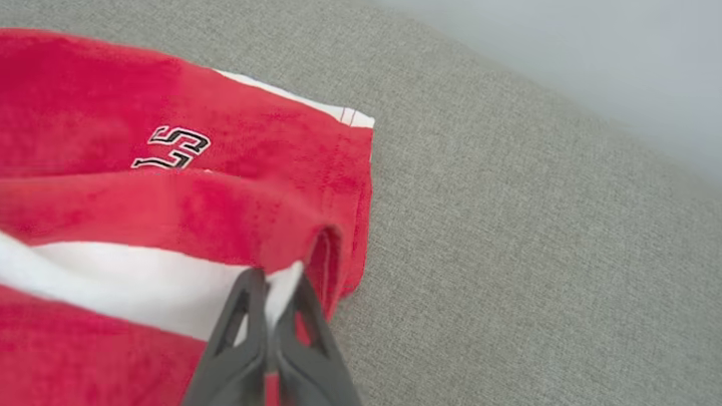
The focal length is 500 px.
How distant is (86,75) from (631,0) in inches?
13.65

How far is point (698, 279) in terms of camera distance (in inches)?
10.63

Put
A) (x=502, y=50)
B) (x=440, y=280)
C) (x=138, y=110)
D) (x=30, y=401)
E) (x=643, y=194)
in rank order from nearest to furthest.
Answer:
(x=30, y=401)
(x=138, y=110)
(x=440, y=280)
(x=643, y=194)
(x=502, y=50)

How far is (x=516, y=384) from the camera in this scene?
0.213 metres

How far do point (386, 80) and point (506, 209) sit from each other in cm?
9.2

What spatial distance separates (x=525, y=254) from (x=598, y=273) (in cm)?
3.9

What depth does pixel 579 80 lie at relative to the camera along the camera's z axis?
16.53 inches

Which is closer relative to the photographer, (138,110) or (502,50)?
(138,110)

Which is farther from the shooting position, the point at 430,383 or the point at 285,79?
the point at 285,79

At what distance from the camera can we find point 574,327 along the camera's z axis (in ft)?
0.765

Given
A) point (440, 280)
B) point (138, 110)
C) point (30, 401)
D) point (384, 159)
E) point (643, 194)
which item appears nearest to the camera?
point (30, 401)

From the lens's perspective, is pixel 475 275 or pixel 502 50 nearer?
pixel 475 275

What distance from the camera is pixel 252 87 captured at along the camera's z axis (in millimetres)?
216

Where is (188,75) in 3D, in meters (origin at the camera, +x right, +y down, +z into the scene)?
(-0.075, -0.055, 0.206)

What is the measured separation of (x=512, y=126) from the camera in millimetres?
283

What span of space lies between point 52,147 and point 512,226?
0.210 metres

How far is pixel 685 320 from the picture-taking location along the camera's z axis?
25.5cm

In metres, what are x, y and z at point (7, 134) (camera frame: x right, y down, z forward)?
(-0.143, -0.028, 0.180)

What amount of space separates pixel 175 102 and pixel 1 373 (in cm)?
12.2

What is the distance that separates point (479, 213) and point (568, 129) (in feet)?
0.292

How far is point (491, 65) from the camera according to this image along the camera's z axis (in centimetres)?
30.6

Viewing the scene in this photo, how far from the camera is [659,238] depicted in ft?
0.903

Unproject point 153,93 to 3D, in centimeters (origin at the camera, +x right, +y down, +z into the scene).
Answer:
(-8.8, -4.7, 20.0)
